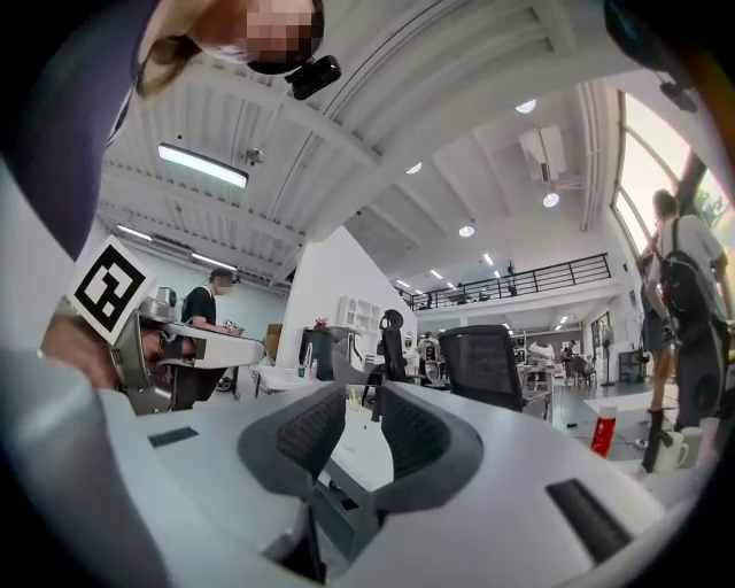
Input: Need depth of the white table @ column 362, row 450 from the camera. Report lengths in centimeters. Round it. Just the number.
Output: 51
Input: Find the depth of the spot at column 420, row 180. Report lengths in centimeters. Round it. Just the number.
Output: 444
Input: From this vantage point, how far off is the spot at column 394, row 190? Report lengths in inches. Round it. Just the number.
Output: 190
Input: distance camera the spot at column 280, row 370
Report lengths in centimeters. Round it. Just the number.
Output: 165
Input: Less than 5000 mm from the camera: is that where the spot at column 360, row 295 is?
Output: Yes.
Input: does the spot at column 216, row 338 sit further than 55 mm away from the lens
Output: Yes.
